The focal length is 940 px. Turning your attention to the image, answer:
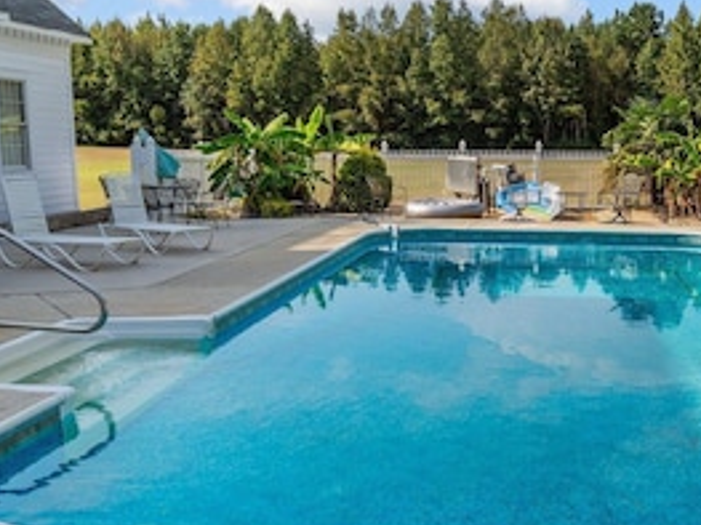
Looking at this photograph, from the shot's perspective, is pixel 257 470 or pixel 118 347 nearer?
pixel 257 470

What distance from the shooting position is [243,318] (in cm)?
981

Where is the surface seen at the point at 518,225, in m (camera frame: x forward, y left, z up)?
(18.11, -3.29, 0.73)

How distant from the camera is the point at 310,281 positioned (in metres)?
12.5

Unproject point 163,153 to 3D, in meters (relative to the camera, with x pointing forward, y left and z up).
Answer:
(19.14, 3.39, 2.05)

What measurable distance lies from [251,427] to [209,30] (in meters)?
44.3

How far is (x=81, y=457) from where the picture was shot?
6141 mm

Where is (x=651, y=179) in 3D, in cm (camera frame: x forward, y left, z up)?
(1909, -634, 177)

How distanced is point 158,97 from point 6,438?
4400 centimetres

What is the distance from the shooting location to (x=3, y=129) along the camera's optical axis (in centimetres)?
1648

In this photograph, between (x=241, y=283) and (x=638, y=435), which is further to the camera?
(x=241, y=283)

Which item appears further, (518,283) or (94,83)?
(94,83)

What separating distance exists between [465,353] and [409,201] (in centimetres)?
1230

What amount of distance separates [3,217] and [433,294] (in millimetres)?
7313

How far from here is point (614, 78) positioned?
44.0 meters

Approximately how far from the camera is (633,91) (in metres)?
44.5

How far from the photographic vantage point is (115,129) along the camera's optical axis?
4751 centimetres

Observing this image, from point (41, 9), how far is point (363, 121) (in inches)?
1101

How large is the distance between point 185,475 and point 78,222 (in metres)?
12.0

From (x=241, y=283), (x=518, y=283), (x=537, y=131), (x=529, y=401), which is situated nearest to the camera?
(x=529, y=401)

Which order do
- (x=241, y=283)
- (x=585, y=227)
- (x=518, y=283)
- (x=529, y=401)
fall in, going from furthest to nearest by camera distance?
1. (x=585, y=227)
2. (x=518, y=283)
3. (x=241, y=283)
4. (x=529, y=401)

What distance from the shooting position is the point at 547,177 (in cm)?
2165

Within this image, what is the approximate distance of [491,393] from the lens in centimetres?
733
